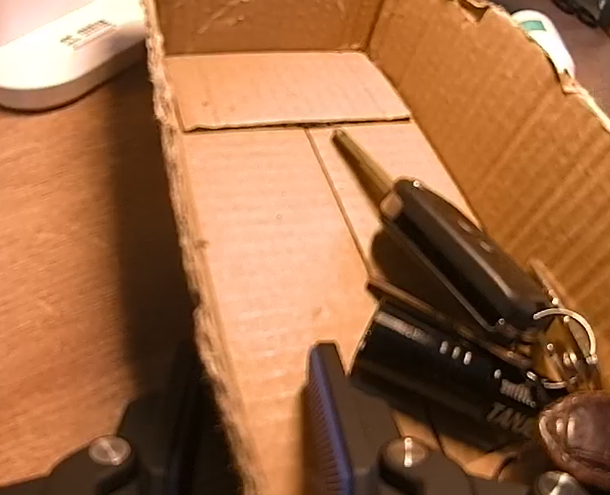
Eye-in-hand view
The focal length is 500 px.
range to the surface at column 318, row 470: 4.8in
the surface at column 318, row 470 distance from the surface at column 505, row 147: 5.0in
estimated 3D distance, the surface at column 337, row 124 to the surface at column 574, row 37: 13.2in
the surface at column 337, row 124 depth: 8.1in
